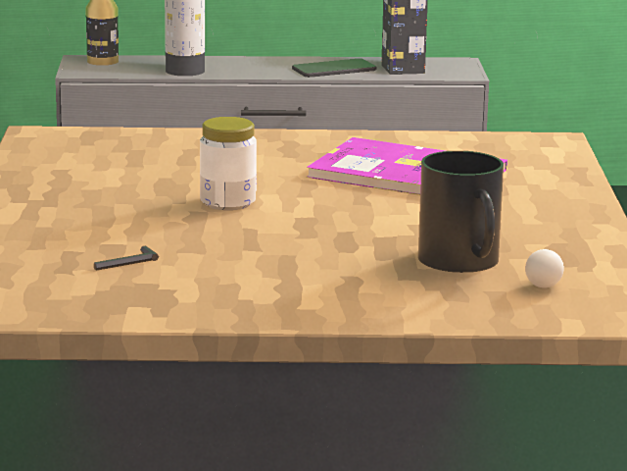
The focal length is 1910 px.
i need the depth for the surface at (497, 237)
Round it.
204 cm

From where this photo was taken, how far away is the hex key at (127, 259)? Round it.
202 cm

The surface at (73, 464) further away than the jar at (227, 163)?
yes

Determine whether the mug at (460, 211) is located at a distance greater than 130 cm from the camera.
yes

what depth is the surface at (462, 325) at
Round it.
188 cm

